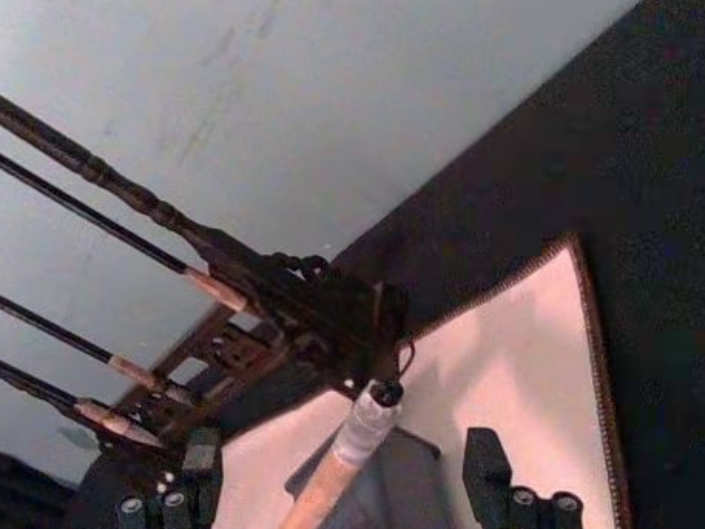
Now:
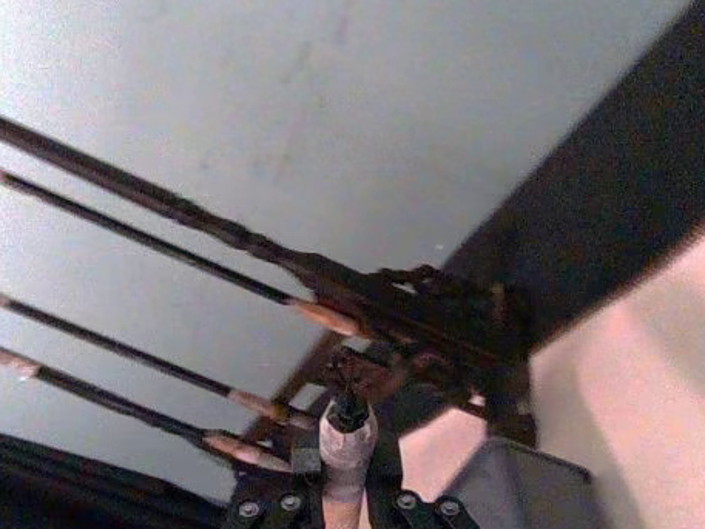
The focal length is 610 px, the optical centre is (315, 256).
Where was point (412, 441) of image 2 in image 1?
[284, 418]
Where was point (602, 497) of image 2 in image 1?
[446, 472]
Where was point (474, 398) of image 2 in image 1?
[347, 381]
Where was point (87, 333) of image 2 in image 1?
out of view
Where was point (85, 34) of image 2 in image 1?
out of view
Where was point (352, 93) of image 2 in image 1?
[268, 85]
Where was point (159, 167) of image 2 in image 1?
[61, 126]
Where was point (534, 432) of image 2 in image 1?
hidden
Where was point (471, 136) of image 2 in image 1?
[372, 145]
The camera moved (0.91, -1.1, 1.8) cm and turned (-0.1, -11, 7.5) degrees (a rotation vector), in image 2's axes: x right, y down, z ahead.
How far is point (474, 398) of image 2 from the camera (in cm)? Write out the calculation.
In image 1: (347, 381)
Lens distortion: small
Corrected for the turn = (347, 381) rotated by (0.1, 11, -7.5) degrees = (484, 371)
Parallax in y = 371 − 398 = -27 px
Pixels from centre = 371 − 256 = 115 px
Depth = (focal length × move down − pixels from centre × move ahead) / parallax = (610 × (-1.1) − 115 × 1.8) / (-27) = (-671 − 207) / (-27) = -878 / (-27) = 32.5 cm
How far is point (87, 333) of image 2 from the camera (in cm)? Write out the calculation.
In image 1: out of view, so can't triangulate
Estimated depth ≈ 39.5 cm
